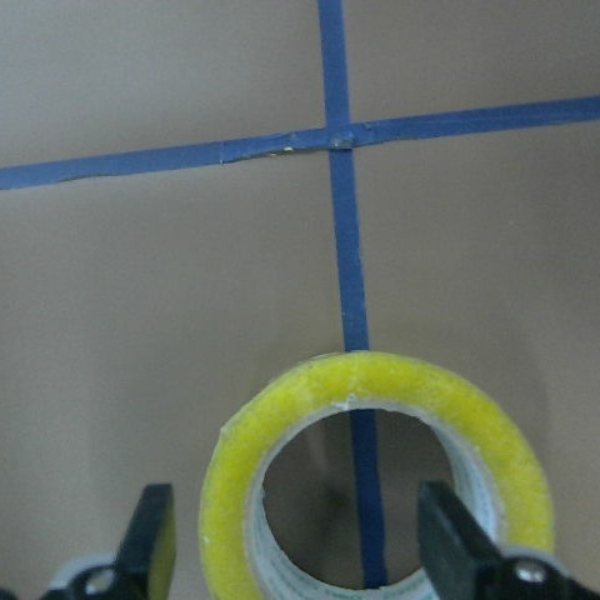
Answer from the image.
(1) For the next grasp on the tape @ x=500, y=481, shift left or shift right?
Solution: right
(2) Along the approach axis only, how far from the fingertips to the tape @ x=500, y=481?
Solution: 0.021 m
